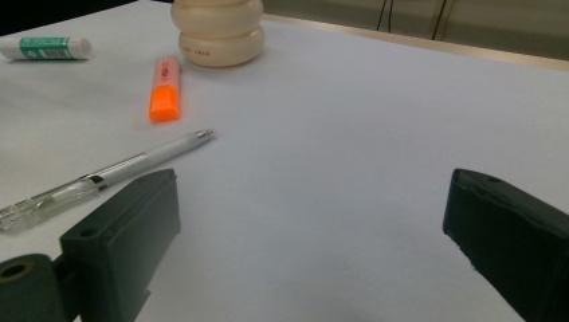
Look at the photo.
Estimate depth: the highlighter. roughly 10.6 in
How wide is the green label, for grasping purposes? roughly 1.0 in
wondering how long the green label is roughly 2.2 in
